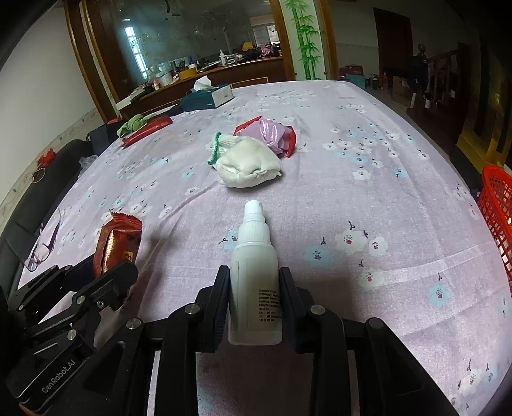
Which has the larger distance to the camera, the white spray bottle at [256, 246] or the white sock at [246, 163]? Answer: The white sock sits farther back.
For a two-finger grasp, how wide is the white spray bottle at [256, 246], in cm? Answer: About 2.7 cm.
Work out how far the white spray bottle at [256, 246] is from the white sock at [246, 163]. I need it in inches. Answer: Just about 3.3 in.
